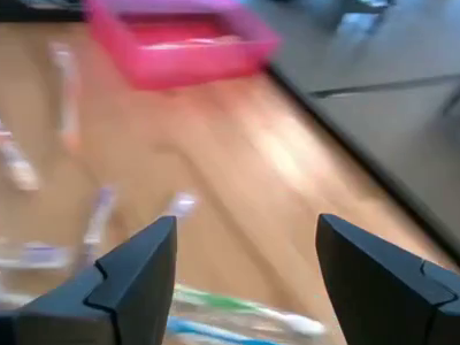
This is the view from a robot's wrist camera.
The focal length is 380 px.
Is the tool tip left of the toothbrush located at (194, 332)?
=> Nope.
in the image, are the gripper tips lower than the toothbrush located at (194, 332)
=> Nope.
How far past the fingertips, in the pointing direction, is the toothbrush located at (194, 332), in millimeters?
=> 137 millimetres.
